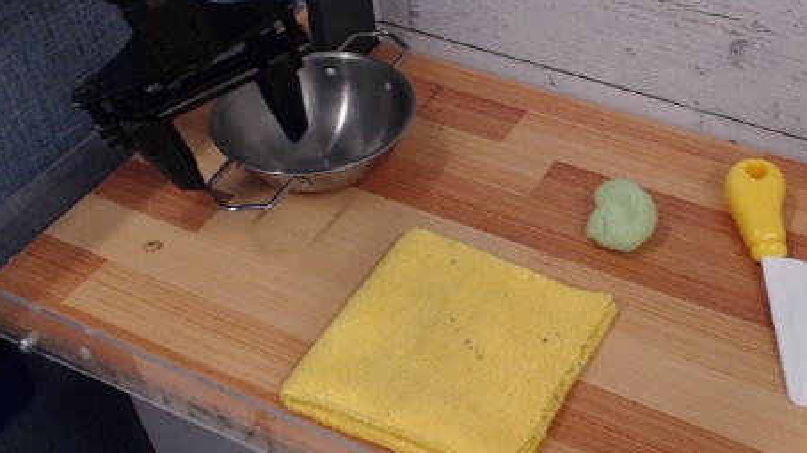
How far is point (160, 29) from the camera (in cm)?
43.9
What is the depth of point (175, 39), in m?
0.446
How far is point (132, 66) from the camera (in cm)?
46.1
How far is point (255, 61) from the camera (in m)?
0.479
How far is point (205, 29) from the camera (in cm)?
44.9
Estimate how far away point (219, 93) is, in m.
0.481
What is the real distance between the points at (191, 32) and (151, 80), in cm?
2.8
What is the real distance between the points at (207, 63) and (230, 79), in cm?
2.1
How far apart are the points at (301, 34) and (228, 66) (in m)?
0.035
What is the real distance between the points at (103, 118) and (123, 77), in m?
0.021
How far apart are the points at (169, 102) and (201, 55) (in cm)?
3.0
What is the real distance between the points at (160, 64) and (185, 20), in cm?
2.3
